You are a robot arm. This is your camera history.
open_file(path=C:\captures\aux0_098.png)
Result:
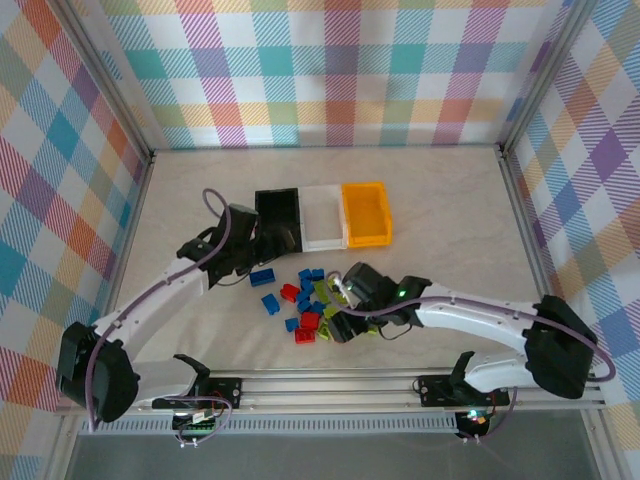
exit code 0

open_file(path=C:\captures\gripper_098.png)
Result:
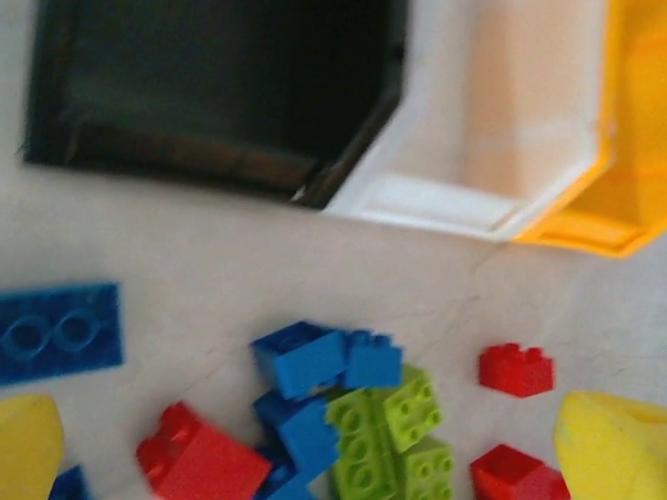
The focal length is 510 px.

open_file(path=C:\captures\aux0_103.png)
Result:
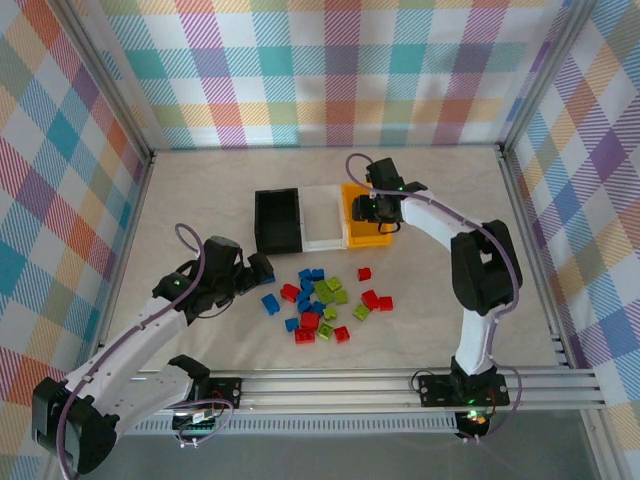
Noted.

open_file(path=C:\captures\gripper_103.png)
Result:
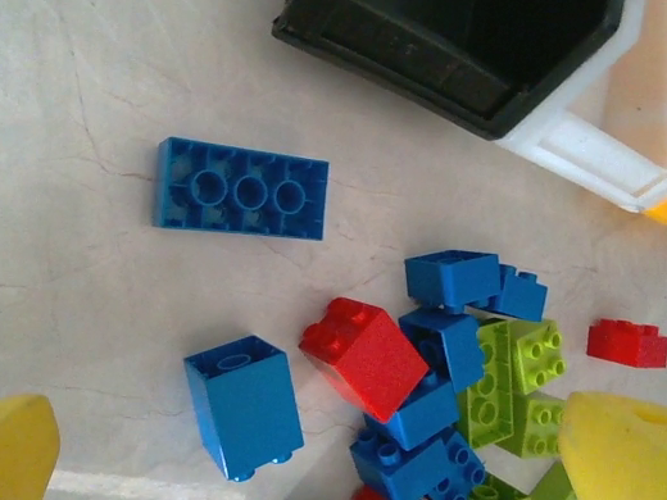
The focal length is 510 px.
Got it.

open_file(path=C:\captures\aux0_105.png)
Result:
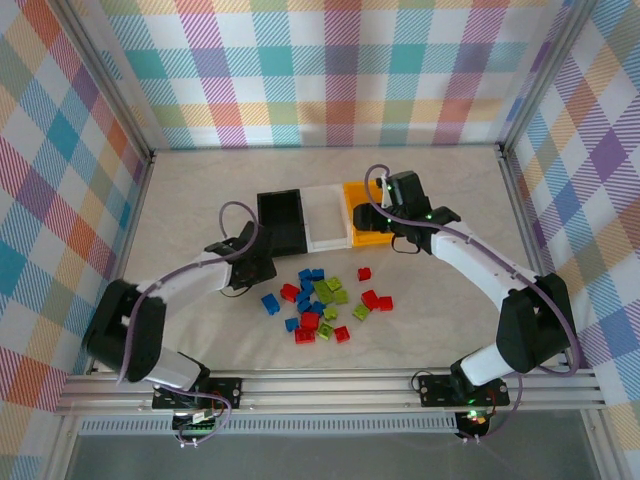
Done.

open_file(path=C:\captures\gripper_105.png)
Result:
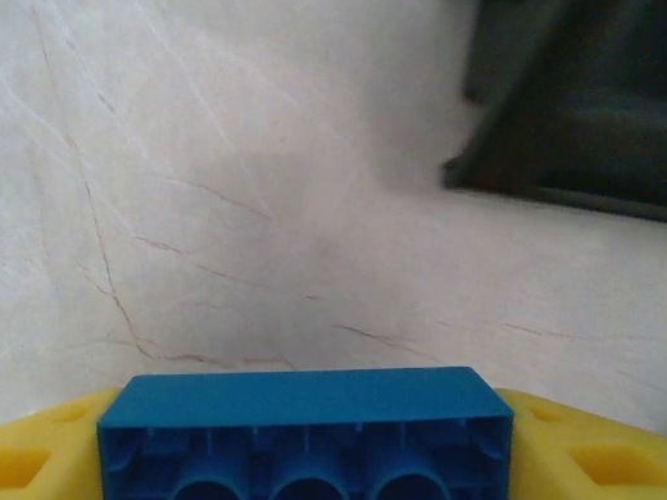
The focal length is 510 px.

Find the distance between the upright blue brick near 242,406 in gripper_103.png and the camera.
About 17.9 centimetres.

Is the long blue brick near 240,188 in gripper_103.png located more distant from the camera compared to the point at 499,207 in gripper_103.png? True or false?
False.

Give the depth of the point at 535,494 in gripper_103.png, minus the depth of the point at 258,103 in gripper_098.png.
7.7 centimetres.

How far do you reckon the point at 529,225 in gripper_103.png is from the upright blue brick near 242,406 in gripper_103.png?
About 19.9 centimetres.

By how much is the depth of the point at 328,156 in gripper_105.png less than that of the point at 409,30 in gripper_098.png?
6.1 centimetres.

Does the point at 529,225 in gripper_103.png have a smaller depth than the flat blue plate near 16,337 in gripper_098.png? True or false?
False.

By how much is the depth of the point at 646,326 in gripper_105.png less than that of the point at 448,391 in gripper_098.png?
16.5 centimetres.

